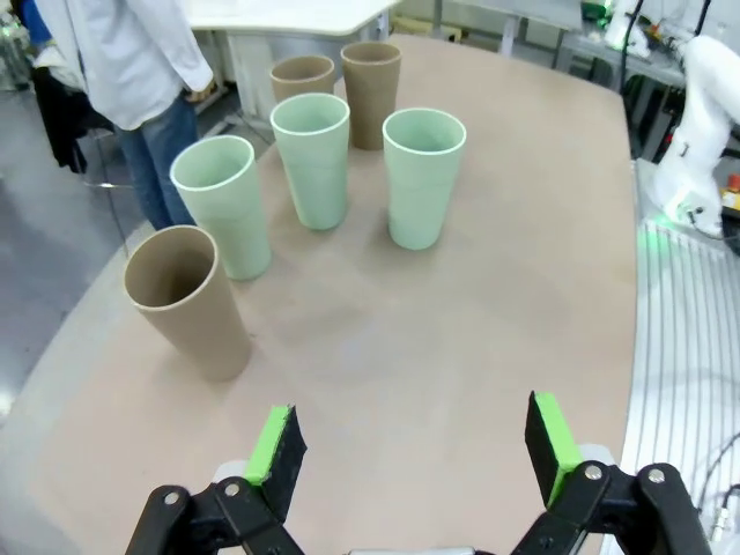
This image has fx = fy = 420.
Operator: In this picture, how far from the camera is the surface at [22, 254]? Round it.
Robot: 68 inches
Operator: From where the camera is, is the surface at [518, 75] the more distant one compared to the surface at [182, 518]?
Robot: yep
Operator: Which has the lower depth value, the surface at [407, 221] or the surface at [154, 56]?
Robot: the surface at [407, 221]
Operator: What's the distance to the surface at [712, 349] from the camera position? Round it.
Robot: 23 inches
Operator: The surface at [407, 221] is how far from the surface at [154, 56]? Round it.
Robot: 35 inches
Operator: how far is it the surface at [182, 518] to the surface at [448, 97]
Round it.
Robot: 32 inches
